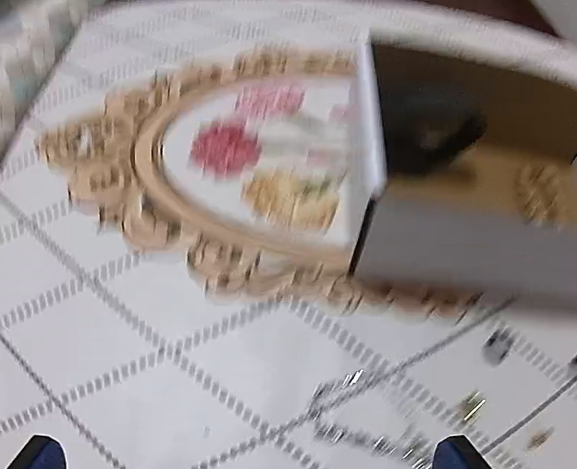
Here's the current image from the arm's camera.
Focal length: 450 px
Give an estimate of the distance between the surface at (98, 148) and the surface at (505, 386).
It's about 283 millimeters.
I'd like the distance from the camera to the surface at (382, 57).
Depth: 243 millimeters.
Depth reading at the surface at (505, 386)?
201 millimeters from the camera.
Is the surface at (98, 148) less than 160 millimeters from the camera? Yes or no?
No
